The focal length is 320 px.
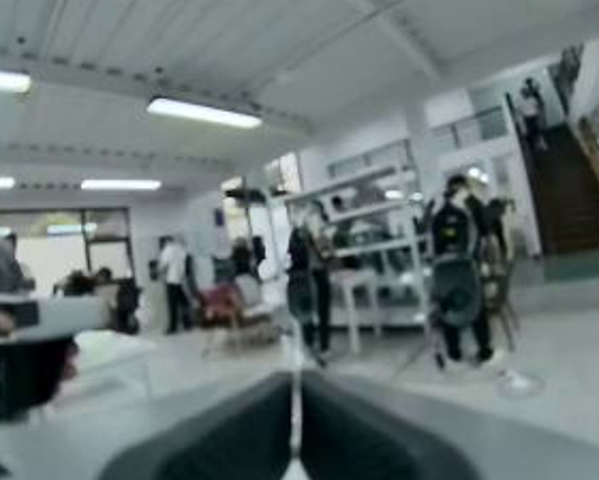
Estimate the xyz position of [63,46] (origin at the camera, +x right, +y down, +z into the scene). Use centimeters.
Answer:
(-183.4, -146.4, 187.8)

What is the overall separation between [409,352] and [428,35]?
3.036 metres

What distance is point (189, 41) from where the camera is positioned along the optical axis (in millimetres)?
2263

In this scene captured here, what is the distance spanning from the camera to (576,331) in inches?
87.38

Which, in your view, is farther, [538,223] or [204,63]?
[538,223]

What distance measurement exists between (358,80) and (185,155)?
298.0 centimetres

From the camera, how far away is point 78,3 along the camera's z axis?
5.048 ft

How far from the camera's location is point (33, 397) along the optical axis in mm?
208

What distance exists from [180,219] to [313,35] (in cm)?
392.1

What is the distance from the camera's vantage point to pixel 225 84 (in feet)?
9.991

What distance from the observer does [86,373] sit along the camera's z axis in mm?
1215

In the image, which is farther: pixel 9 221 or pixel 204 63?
pixel 9 221

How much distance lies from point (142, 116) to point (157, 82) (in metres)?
0.740

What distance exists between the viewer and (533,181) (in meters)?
4.471

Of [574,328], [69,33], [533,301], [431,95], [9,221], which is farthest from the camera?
[9,221]

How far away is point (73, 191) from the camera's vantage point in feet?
15.507

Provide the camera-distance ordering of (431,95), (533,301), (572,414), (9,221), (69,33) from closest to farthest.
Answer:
1. (572,414)
2. (69,33)
3. (533,301)
4. (431,95)
5. (9,221)

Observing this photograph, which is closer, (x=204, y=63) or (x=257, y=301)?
(x=204, y=63)

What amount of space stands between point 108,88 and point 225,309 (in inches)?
109.51

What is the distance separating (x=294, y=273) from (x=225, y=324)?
1846 millimetres

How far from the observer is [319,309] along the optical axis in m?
2.979

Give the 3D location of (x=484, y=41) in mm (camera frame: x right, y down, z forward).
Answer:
(1999, -2092, 2786)

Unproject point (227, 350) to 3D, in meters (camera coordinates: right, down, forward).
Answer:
(-0.922, 1.435, 4.013)
